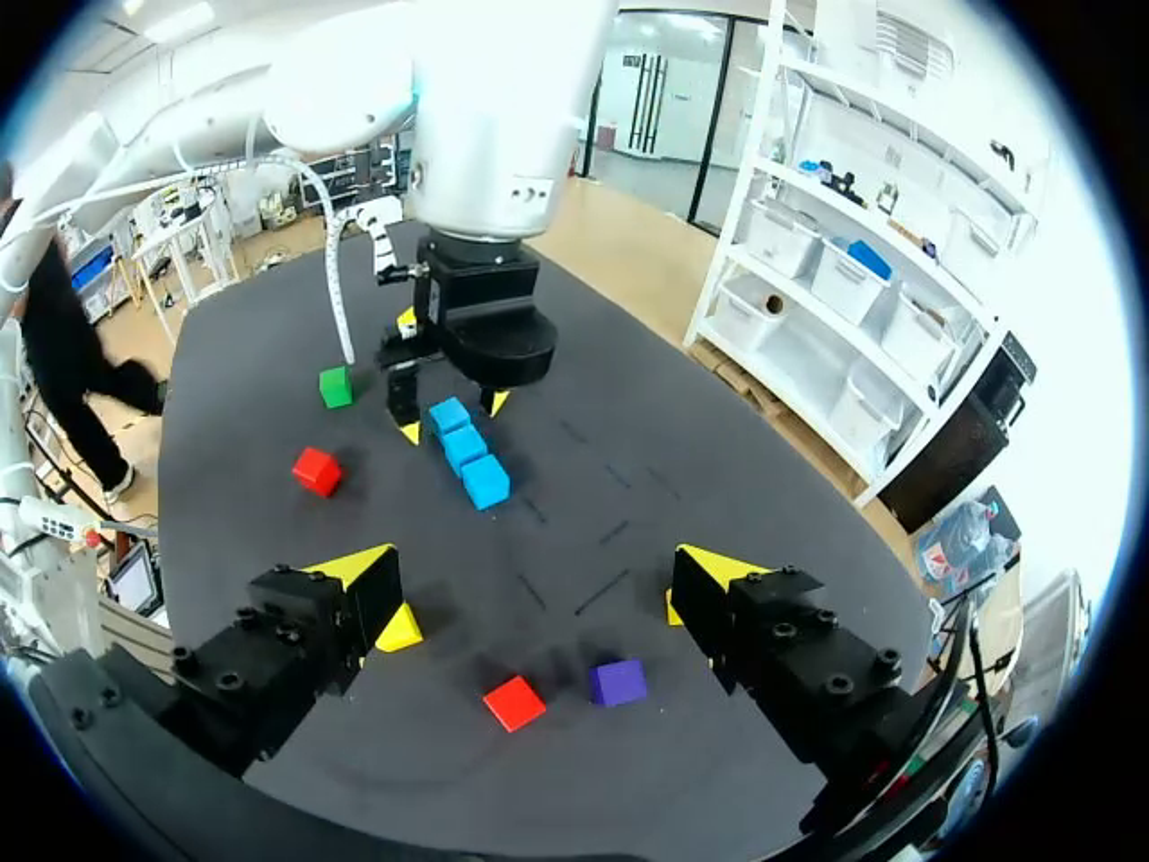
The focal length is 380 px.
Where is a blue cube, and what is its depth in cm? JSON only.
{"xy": [485, 476], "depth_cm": 30.2}
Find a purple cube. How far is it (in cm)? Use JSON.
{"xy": [616, 683], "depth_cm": 20.2}
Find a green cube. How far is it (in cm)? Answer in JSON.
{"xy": [336, 378], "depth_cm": 35.8}
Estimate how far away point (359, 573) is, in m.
0.08
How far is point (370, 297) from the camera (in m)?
0.52
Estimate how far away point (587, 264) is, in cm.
216.6
